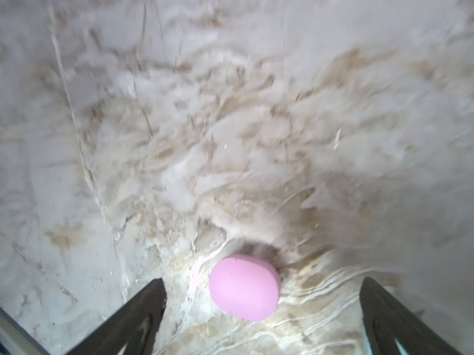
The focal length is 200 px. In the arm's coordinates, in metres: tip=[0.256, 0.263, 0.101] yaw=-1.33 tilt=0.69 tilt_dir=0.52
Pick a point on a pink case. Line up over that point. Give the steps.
Pink case: at (244, 287)
Where the gripper would land: (285, 257)
Error right in the image ~ -0.032 m
Error up in the image ~ -0.022 m
Image right, in the arm's axes = (cos(yaw), sin(yaw)) = (cos(-1.33), sin(-1.33)) = (0.238, -0.971)
Image up, in the arm's axes = (-sin(yaw), cos(yaw)) = (0.971, 0.238)
Move = error right * image right + error up * image up = -0.032 * (0.238, -0.971) + (-0.022) * (0.971, 0.238) = (-0.029, 0.026) m
Target = tip + move = (0.256, 0.263) + (-0.029, 0.026) = (0.227, 0.289) m
Distance to move = sqrt((-0.029)**2 + 0.026**2) = 0.039 m
Lined up before moving (within 0.02 m)? 0.039 >= 0.02, so no
